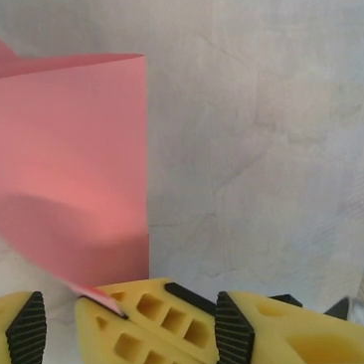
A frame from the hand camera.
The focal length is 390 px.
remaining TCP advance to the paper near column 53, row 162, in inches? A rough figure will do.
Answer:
4 inches.
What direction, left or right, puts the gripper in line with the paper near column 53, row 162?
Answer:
Left.
